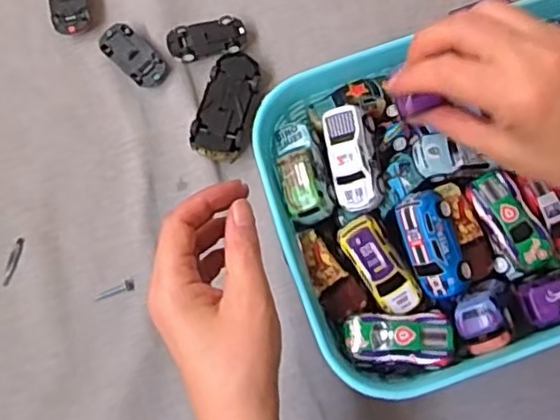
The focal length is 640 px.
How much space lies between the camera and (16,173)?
0.539 meters

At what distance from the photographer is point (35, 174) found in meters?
0.538

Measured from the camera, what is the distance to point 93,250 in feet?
1.703

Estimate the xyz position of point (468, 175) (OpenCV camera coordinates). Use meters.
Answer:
(0.118, -0.021, 0.387)

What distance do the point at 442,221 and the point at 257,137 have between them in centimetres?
12.0

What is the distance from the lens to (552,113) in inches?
11.12

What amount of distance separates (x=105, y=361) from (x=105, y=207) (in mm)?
119

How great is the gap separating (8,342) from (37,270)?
5.5cm

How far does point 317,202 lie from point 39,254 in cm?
25.6

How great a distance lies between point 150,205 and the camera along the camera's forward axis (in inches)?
20.53

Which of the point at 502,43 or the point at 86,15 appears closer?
the point at 502,43

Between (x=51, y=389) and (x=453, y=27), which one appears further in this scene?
(x=51, y=389)

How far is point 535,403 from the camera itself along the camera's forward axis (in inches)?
18.38

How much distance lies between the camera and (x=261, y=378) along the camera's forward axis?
12.84 inches

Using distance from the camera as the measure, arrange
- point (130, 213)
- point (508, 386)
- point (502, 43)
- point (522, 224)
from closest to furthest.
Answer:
point (502, 43)
point (522, 224)
point (508, 386)
point (130, 213)

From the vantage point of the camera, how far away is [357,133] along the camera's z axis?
37.6 centimetres

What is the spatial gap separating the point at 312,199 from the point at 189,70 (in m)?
0.224

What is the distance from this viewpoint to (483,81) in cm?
28.8

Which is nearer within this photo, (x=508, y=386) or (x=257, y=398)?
(x=257, y=398)

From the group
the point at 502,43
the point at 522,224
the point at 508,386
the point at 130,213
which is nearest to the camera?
the point at 502,43

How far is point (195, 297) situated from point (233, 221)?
48 mm

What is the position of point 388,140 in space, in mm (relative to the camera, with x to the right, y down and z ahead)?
(69, -44, 400)

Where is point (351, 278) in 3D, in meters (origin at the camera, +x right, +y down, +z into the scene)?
(0.043, 0.041, 0.384)
